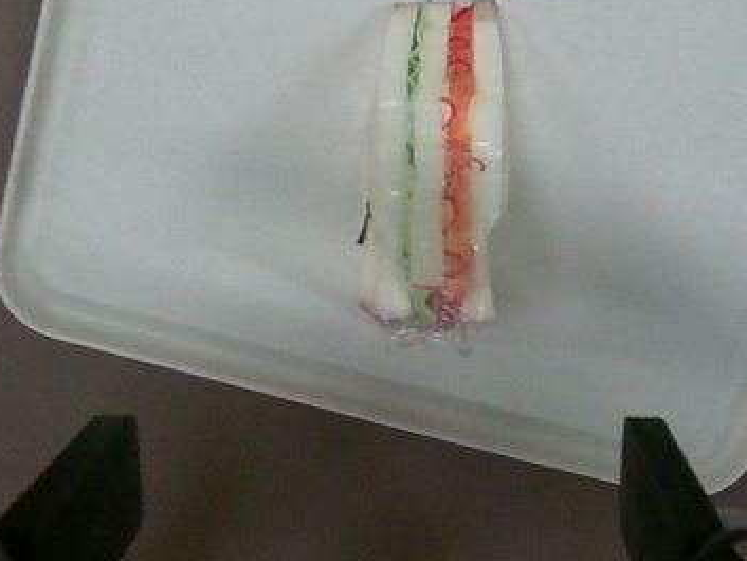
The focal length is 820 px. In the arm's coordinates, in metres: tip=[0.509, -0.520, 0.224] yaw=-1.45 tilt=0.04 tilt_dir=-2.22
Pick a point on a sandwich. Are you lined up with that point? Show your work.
Sandwich: pixel (436, 166)
Going straight down, the gripper lands at: (400, 241)
Error right in the image: about 0.014 m
Error up in the image: about 0.022 m
Image right, in the arm's axes = (cos(yaw), sin(yaw)) = (cos(-1.45), sin(-1.45)) = (0.121, -0.993)
Image up, in the arm's axes = (-sin(yaw), cos(yaw)) = (0.993, 0.121)
Move = error right * image right + error up * image up = 0.014 * (0.121, -0.993) + 0.022 * (0.993, 0.121) = (0.024, -0.011) m
Goal = tip + move = (0.509, -0.520) + (0.024, -0.011) = (0.533, -0.531) m
Distance to move = sqrt(0.024^2 + (-0.011)^2) = 0.026 m
Lined up (within 0.02 m)? 0.026 >= 0.02, so no
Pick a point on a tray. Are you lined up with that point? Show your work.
Tray: pixel (189, 68)
Going straight down, the gripper lands at: (400, 241)
Error right in the image: about -0.095 m
Error up in the image: about 0.055 m
Image right, in the arm's axes = (cos(yaw), sin(yaw)) = (cos(-1.45), sin(-1.45)) = (0.121, -0.993)
Image up, in the arm's axes = (-sin(yaw), cos(yaw)) = (0.993, 0.121)
Move = error right * image right + error up * image up = -0.095 * (0.121, -0.993) + 0.055 * (0.993, 0.121) = (0.043, 0.101) m
Goal = tip + move = (0.509, -0.520) + (0.043, 0.101) = (0.552, -0.419) m
Distance to move = sqrt(0.043^2 + 0.101^2) = 0.110 m
Lined up (within 0.02 m)? 0.110 >= 0.02, so no
